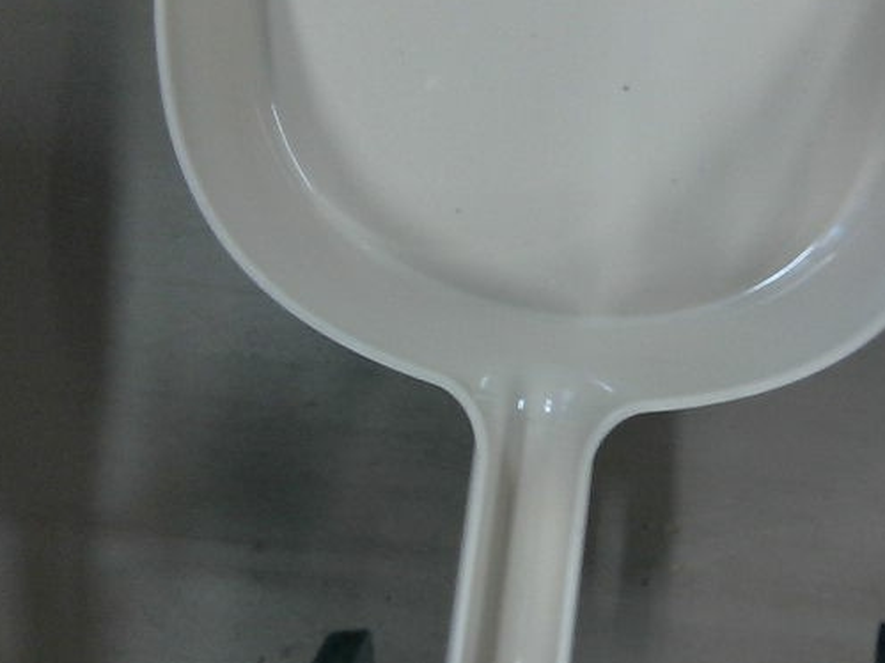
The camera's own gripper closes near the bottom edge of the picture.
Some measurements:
- Measure the sideways offset of the handle @ (538, 436) from the jaws. Use meters. Roughly is fine.
- 0.02 m left
- In gripper-forward terms, how far away is the handle @ (538, 436) from the tips (meters)? Roughly is fine.
- ~0.06 m
- how much up/down does the arm need to go, in the gripper frame, to face the handle @ (538, 436) straight on
Use meters. Roughly is fine.
- 0.03 m up
